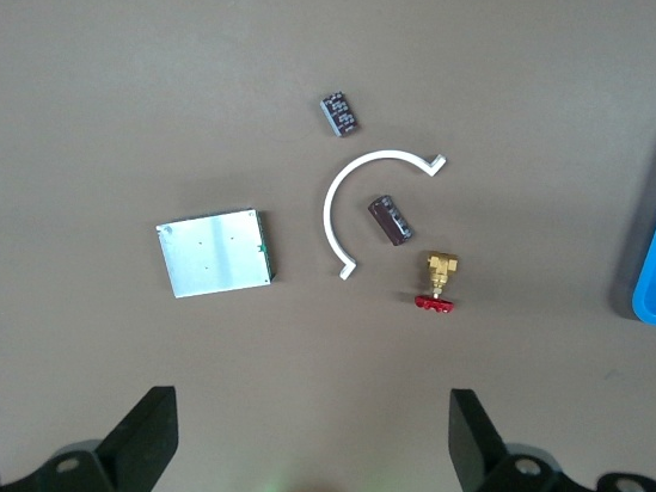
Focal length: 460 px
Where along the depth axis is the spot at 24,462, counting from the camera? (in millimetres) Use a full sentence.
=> Measured from the camera, the spot at 24,462 is 737 mm away.
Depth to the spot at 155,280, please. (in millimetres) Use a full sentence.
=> Relative to the camera, the spot at 155,280 sits at a depth of 647 mm.
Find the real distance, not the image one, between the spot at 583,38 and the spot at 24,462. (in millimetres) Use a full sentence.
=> Taking depth into account, the spot at 583,38 and the spot at 24,462 are 993 mm apart.
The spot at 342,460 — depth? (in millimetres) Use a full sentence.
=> From the viewpoint of this photo, the spot at 342,460 is 697 mm away.
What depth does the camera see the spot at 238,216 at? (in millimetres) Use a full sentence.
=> The distance between the camera and the spot at 238,216 comes out to 579 mm.
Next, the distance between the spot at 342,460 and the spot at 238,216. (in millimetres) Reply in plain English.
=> Straight-line distance, the spot at 342,460 to the spot at 238,216: 400 mm.
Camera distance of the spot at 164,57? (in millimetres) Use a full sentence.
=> From where the picture was taken, the spot at 164,57 is about 574 mm away.
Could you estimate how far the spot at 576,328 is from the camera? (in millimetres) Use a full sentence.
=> In camera coordinates, the spot at 576,328 has a depth of 621 mm.
